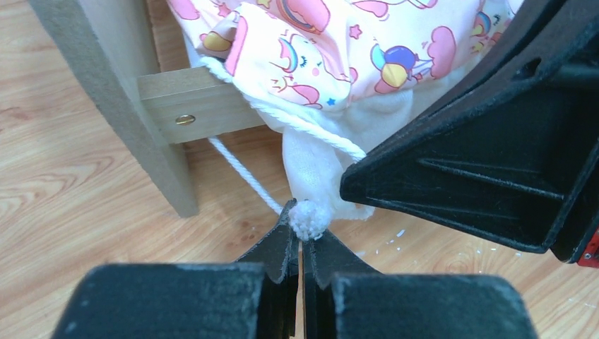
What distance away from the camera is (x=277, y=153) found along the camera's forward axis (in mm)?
268

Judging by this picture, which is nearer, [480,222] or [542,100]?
[542,100]

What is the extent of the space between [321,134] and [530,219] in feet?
0.292

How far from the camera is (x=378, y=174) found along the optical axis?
0.127 meters

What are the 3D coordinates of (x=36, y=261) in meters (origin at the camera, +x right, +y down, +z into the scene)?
(-0.186, 0.062, 0.209)

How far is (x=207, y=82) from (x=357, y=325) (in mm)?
135

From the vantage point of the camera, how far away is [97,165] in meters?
0.246

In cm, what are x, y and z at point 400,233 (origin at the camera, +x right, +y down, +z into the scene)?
(7.7, 5.0, 24.8)

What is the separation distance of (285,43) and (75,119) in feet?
0.752

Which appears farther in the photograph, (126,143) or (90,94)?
(126,143)

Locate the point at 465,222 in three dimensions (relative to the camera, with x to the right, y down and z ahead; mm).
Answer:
(64, 20, 121)

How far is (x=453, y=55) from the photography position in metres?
0.155

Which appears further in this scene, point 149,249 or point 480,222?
point 149,249

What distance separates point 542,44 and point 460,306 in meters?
0.098

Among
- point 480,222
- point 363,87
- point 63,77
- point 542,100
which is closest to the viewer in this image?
point 542,100

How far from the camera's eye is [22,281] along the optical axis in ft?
0.666

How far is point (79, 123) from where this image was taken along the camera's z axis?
0.261 metres

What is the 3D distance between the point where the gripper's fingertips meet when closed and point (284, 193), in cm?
10.4

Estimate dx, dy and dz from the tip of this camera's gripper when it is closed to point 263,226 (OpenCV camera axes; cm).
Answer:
(-3.1, 2.5, 8.9)

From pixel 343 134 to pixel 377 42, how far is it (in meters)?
0.048

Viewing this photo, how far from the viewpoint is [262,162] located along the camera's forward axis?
26.2 centimetres

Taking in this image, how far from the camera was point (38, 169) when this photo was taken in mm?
239

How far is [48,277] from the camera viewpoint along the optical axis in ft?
0.675

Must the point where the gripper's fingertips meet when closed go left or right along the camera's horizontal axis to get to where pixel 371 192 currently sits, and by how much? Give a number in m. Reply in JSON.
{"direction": "right", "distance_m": 0.030}

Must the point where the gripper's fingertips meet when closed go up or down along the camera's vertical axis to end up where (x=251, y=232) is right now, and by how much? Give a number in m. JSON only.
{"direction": "down", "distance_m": 0.028}

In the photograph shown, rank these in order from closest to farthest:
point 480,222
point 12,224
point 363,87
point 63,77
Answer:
1. point 480,222
2. point 363,87
3. point 12,224
4. point 63,77

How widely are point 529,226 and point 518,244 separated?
0.010 meters
